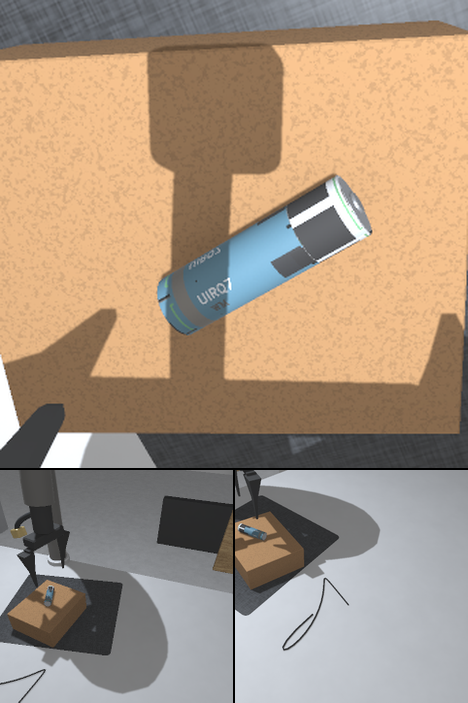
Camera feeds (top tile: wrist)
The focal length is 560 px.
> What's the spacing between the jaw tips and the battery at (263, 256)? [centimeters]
About 5.5 cm.
